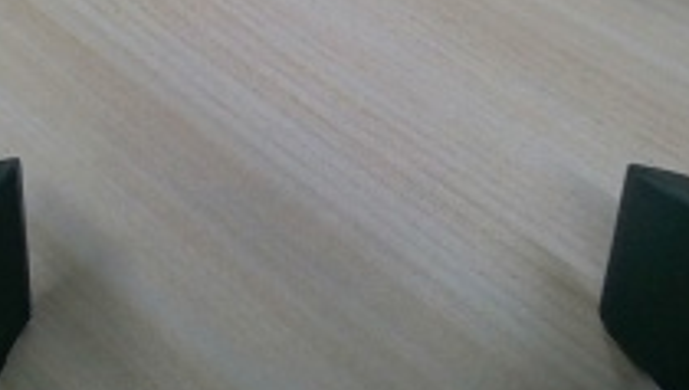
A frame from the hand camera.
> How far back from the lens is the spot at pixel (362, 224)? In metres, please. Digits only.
0.110
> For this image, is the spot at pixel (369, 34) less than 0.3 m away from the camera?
yes
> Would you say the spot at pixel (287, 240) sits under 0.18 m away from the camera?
yes
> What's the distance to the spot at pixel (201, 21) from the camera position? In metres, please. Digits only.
0.122
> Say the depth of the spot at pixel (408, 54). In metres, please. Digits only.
0.124
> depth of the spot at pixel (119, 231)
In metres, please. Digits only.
0.104
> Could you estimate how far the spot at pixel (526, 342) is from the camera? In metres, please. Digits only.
0.106
